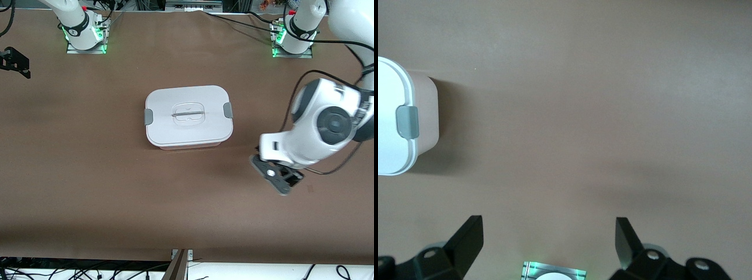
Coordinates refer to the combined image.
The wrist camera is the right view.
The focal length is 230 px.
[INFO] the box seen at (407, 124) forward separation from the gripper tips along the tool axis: 28 cm
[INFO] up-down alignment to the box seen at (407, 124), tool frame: 6 cm up
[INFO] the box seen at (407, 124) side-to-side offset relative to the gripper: 30 cm left
